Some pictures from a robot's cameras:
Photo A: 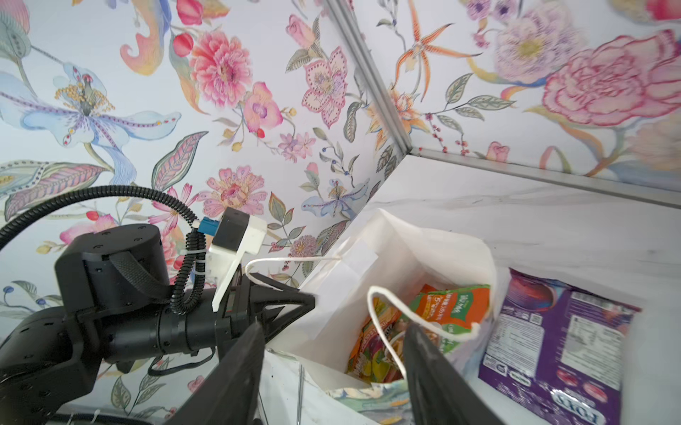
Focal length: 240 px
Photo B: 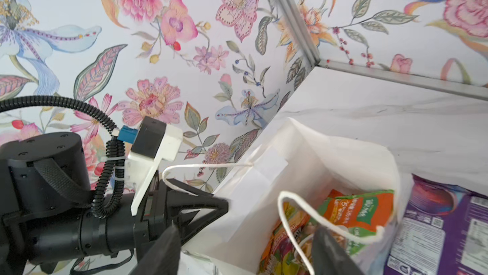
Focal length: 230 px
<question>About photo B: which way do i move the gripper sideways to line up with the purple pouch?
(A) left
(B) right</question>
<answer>B</answer>
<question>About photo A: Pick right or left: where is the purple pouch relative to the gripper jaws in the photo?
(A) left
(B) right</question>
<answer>B</answer>
